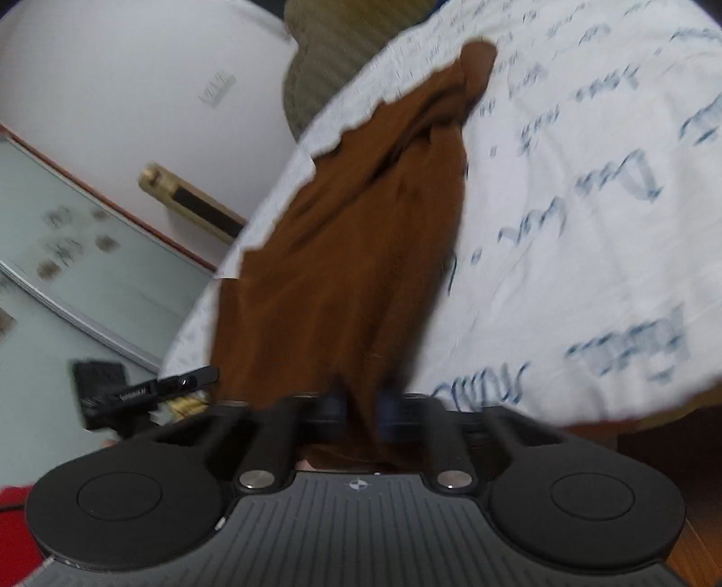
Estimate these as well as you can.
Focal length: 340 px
Is it the point at (326, 229) or the point at (237, 218) that's farther from the camera?
point at (237, 218)
Tell me if the point at (94, 332) is farther away than the point at (149, 72).
Nope
camera to the point at (300, 56) distance pls
(Unit: cm)
119.3
